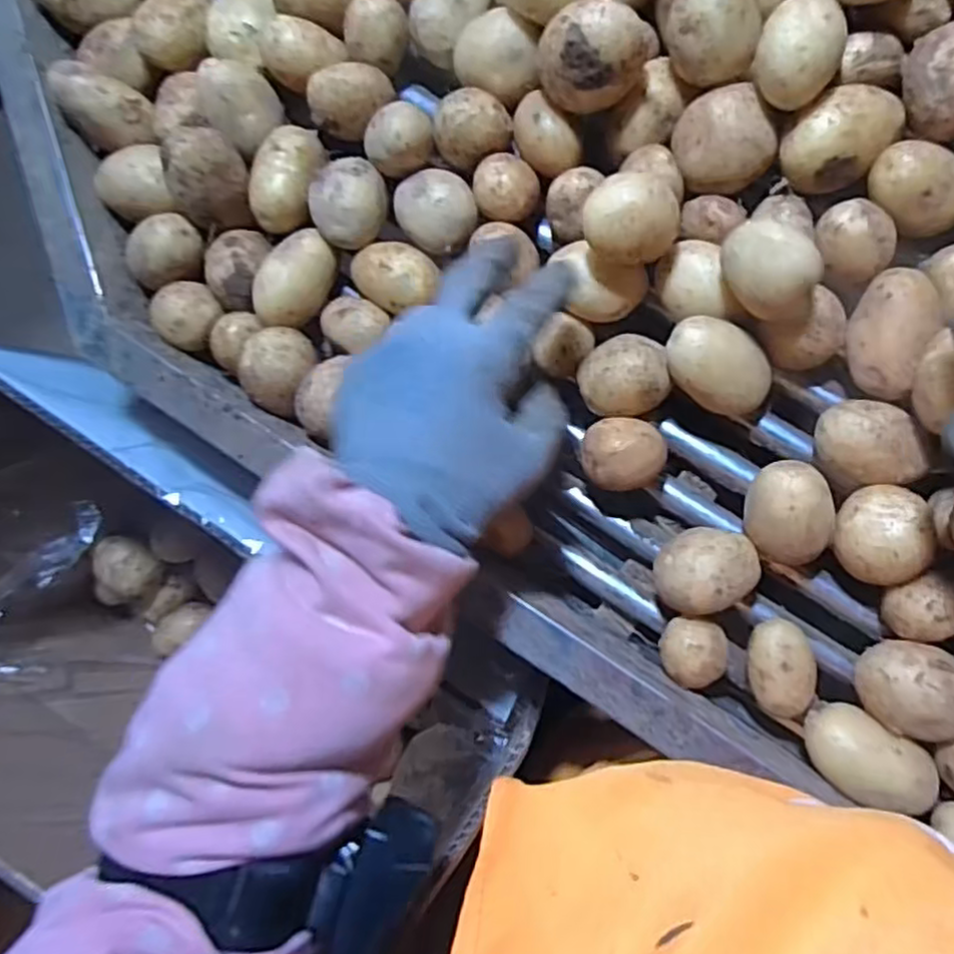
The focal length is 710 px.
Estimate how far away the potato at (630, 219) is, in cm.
35.9
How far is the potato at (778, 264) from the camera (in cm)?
34.9
